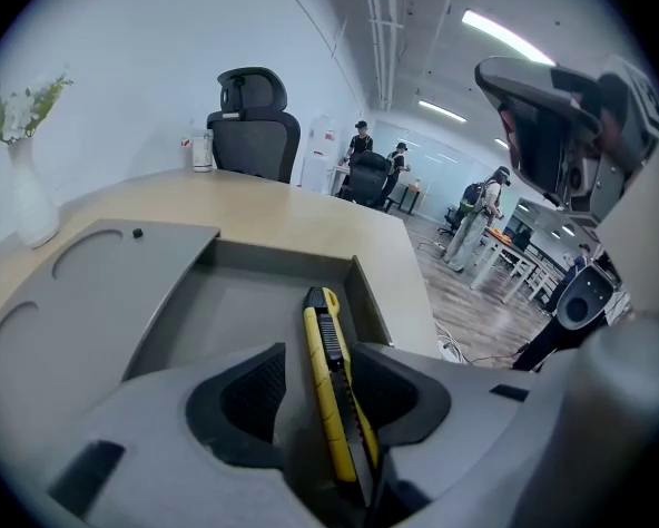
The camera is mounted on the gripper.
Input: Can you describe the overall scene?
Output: A gripper is reaching toward a yellow and black utility knife in an open grey container on a light wooden desk. Behind it is a bright office-like room with black chairs, more tables and several people. Part of some robotic equipment shows on the right, and a white vase with flowers stands on the left.
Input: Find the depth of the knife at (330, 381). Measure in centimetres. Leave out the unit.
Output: 9.2
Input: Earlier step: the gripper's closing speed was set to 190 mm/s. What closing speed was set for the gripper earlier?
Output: 190 mm/s
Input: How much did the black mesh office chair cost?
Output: The photo can't show what the chair cost.
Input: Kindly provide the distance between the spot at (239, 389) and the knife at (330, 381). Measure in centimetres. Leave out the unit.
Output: 5.7
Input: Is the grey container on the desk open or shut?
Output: It is open, with its inside visible.
